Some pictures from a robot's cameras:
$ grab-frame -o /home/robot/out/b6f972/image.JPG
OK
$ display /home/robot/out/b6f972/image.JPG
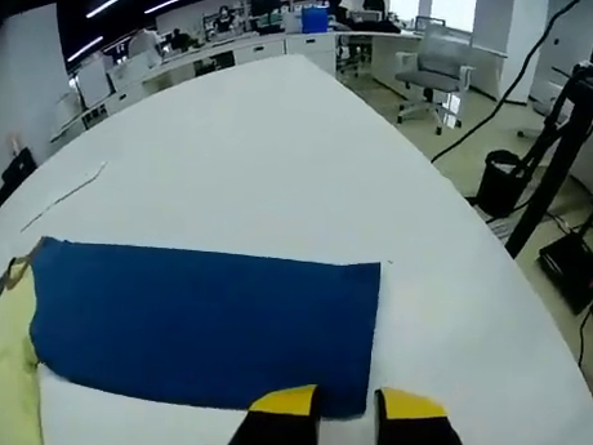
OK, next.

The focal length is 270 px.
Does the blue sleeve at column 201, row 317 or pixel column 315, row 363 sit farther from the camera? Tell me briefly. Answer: The blue sleeve at column 201, row 317 is further.
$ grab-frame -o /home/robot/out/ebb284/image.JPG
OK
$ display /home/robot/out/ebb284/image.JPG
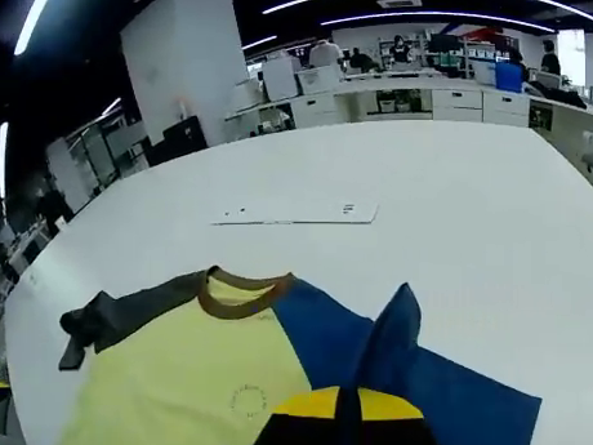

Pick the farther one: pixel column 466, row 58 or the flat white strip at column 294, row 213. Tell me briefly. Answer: Pixel column 466, row 58 lies farther out.
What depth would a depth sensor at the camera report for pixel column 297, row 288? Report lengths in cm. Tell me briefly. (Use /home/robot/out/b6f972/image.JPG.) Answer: Roughly 16.3 cm.
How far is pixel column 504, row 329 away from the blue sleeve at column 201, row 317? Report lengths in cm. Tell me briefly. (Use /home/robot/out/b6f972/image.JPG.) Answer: Somewhere around 19.0 cm.
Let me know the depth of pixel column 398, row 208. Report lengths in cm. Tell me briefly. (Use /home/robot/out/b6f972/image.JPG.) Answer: The camera is 20.3 cm from pixel column 398, row 208.
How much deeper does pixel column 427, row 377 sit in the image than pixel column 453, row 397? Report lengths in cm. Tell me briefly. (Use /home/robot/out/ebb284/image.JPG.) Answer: The gap is 2.1 cm.
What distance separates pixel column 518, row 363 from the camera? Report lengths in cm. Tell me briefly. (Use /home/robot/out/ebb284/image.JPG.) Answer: The depth is 14.3 cm.
